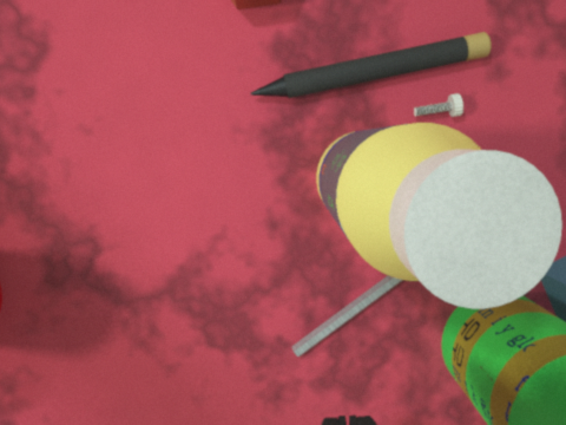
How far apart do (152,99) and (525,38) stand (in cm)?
16.8

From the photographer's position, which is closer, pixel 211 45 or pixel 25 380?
pixel 211 45

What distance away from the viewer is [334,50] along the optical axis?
218mm

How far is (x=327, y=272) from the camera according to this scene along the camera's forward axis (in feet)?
0.762

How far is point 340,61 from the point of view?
8.62 inches

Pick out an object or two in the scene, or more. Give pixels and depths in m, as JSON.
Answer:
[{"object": "pen", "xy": [379, 66], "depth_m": 0.209}, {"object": "bolt", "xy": [449, 106], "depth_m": 0.216}, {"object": "bottle", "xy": [442, 211], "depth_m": 0.090}]

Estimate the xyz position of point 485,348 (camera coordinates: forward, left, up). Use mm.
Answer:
(196, -81, -55)

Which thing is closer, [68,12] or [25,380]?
[68,12]

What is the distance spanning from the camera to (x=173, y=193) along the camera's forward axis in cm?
22.7

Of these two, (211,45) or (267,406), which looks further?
(267,406)

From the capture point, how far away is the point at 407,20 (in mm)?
216

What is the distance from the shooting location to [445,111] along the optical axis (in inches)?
8.74

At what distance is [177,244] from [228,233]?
2.4 cm

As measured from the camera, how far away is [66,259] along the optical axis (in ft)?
0.757

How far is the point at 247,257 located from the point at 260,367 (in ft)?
0.178

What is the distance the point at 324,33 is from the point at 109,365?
182 mm

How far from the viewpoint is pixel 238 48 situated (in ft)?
0.715

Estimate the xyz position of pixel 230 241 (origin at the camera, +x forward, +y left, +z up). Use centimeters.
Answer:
(23.0, 2.4, -1.3)
